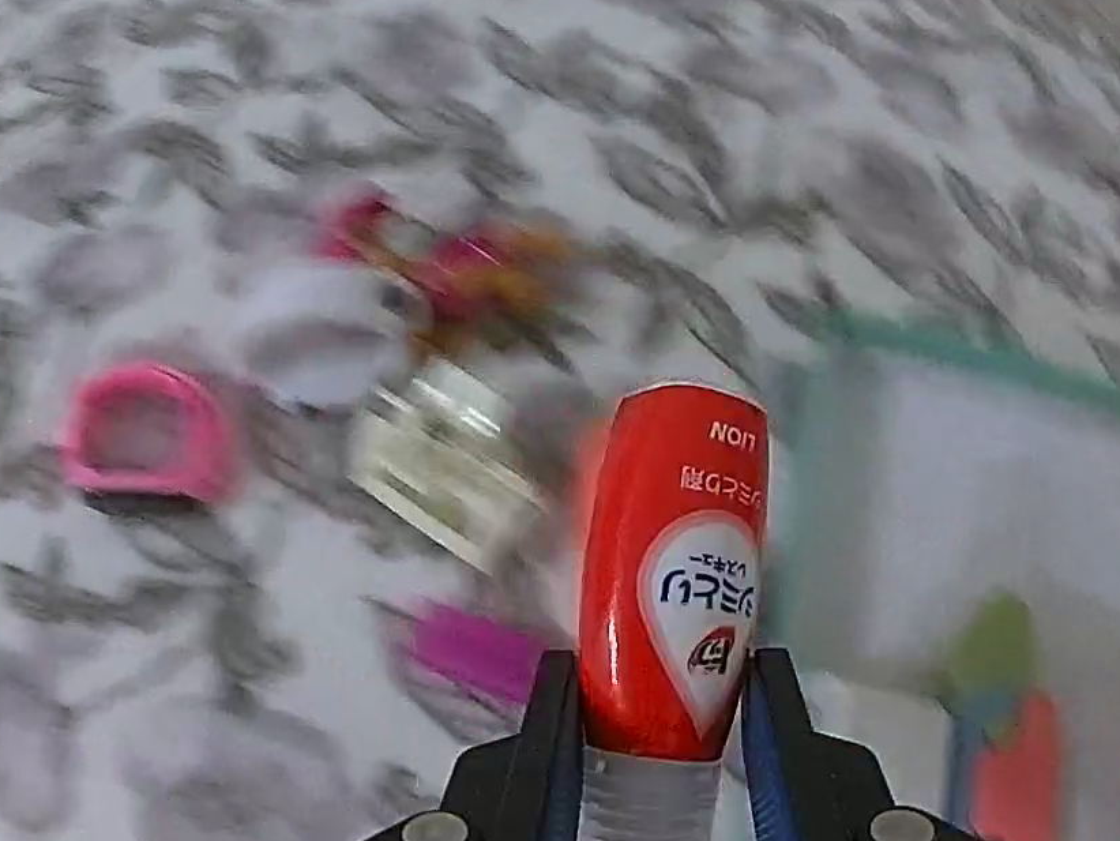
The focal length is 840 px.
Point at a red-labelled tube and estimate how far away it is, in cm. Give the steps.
Position in the image: (676, 505)
Endpoints: (580, 642), (747, 654)
Size in pixels = √((747 - 580)² + (654 - 642)²) = 167 px
Real size ≈ 2.2 cm
Depth = focal length × real size / size in pixels = 840 × 2.2 / 167 = 11.1 cm
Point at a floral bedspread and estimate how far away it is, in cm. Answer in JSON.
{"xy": [147, 690], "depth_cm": 21.2}
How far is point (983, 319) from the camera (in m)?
0.304
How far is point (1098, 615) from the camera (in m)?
0.256
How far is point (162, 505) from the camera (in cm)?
23.5
